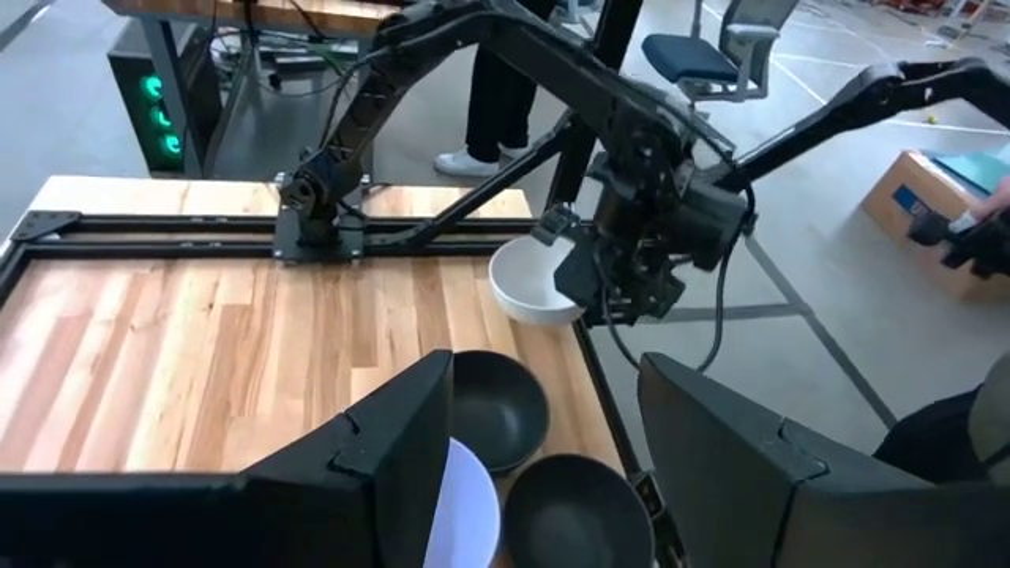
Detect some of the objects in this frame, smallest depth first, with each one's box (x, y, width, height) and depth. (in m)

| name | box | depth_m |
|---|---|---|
| black bowl | [503, 454, 150, 114] | 0.542 |
| black bowl | [451, 350, 98, 125] | 0.622 |
| black computer tower | [107, 19, 116, 158] | 1.868 |
| cardboard box | [862, 151, 148, 150] | 2.883 |
| blue office chair | [642, 0, 157, 103] | 3.014 |

